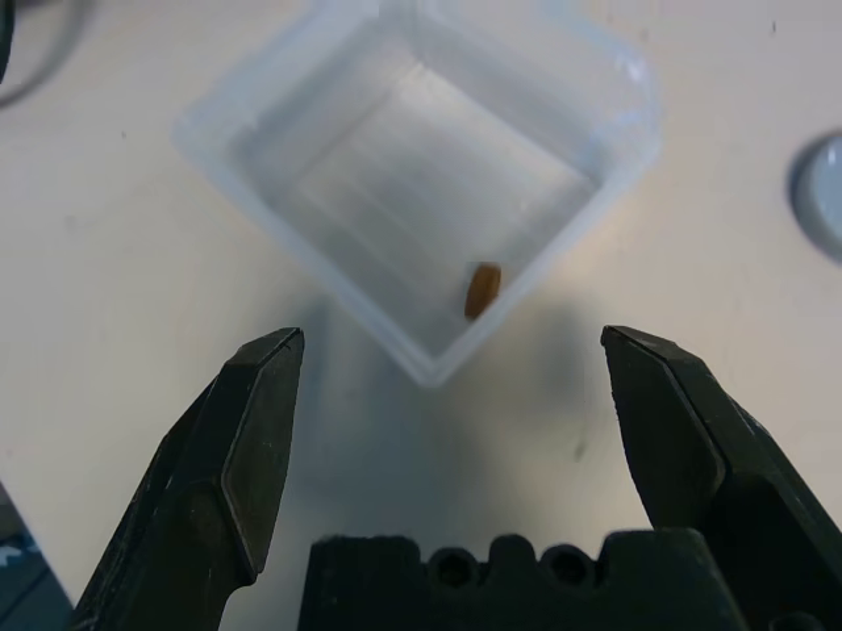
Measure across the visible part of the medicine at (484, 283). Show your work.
Physical size ≈ 1.9 cm
Edge pixels: (475, 319), (490, 263)
Size in pixels = √((490 − 475)² + (319 − 263)²) = 58 px
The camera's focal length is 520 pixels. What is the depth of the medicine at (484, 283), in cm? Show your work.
Depth = focal length × physical size / size in pixels = 520 × 1.9 / 58 = 17.0 cm
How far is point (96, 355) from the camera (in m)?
0.184
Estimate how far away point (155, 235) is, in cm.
19.9
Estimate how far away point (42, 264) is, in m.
0.203
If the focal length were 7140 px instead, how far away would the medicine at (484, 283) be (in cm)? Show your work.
Depth = focal length × physical size / size in pixels = 7140 × 1.9 / 58 = 233.9 cm
